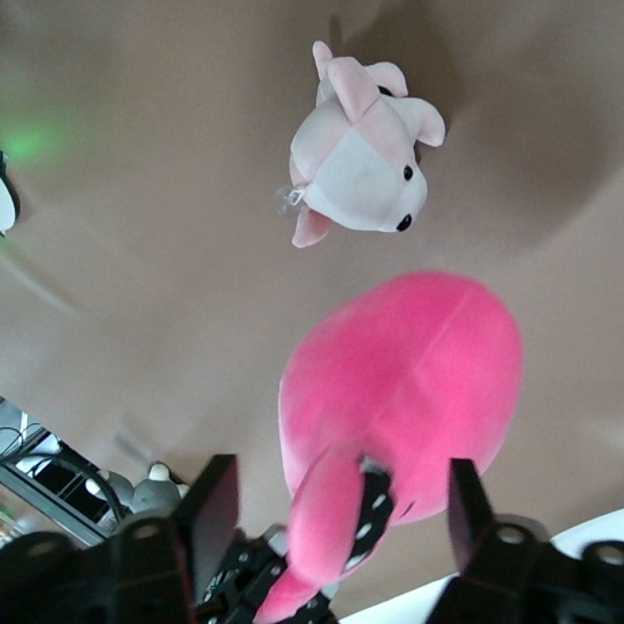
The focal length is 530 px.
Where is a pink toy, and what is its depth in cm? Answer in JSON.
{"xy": [403, 383], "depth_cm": 26.8}
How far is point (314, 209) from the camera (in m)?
0.420
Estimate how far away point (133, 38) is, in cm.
56.3
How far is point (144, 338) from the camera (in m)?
0.877
